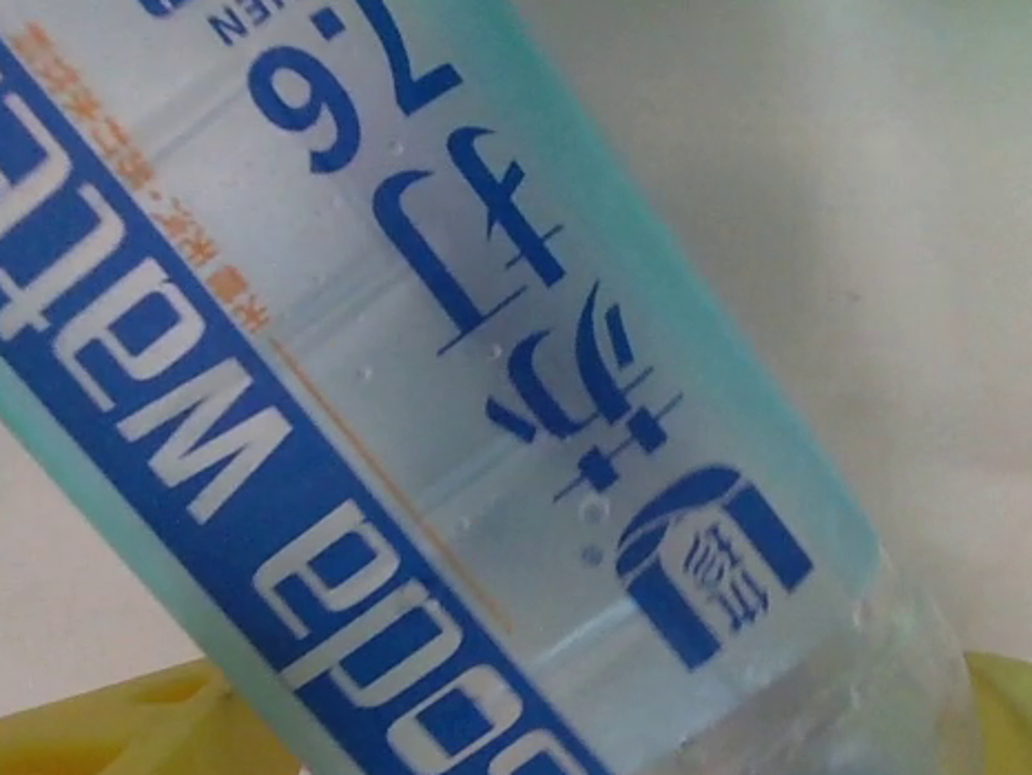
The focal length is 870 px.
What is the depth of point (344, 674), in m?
0.066
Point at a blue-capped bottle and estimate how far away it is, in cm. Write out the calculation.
Location: (275, 244)
Edges: (150, 586), (661, 228)
Apparent size = √((661 − 150)² + (586 − 228)²) = 624 px
Physical size ≈ 4.7 cm
Depth = focal length × physical size ÷ apparent size = 870 × 4.7 ÷ 624 = 6.6 cm
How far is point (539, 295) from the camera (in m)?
0.064
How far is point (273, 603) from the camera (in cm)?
6.5
